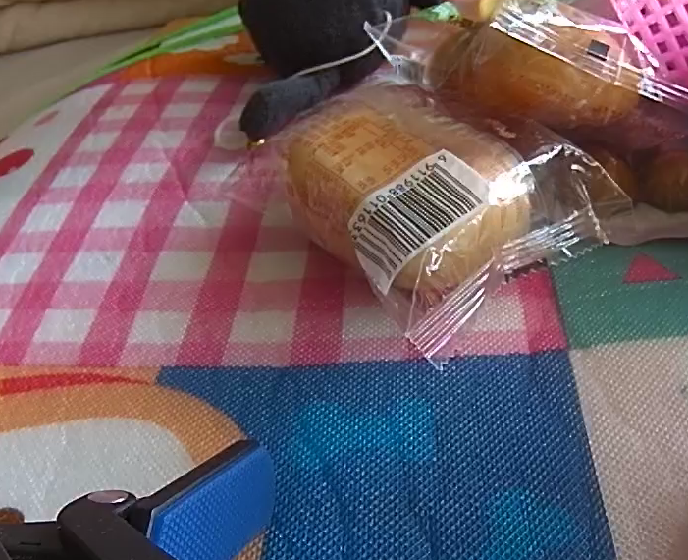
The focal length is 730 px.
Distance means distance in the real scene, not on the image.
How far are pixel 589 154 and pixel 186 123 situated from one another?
0.559 ft

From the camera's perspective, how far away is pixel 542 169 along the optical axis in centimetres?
19.2

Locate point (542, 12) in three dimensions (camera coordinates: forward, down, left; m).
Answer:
(0.192, -0.076, -0.054)

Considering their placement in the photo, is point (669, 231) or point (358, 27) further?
point (358, 27)

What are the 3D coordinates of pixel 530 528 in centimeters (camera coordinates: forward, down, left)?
(14.0, 5.1, -3.6)

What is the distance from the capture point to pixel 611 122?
20.2 centimetres

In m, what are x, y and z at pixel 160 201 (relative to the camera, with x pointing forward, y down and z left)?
(0.254, -0.027, 0.066)

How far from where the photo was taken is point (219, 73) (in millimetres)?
345

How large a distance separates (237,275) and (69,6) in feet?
1.793

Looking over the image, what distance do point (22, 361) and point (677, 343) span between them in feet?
0.593

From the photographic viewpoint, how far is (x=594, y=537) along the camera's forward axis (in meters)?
0.135

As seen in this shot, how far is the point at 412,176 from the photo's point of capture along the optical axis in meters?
0.179

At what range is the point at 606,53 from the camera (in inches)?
7.44

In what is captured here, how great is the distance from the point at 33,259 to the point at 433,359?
14.1 cm

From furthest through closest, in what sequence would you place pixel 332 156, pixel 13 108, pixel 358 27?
pixel 13 108, pixel 358 27, pixel 332 156

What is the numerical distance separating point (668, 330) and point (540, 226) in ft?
0.146

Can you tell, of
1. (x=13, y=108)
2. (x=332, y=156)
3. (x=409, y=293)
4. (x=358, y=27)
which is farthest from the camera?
(x=13, y=108)

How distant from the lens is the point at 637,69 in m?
0.194

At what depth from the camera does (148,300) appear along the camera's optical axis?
0.212m

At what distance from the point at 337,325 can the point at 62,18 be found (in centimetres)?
58.4

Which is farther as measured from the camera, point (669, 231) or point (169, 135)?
point (169, 135)

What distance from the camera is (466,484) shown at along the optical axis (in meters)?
0.151

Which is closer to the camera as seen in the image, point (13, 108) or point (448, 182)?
point (448, 182)
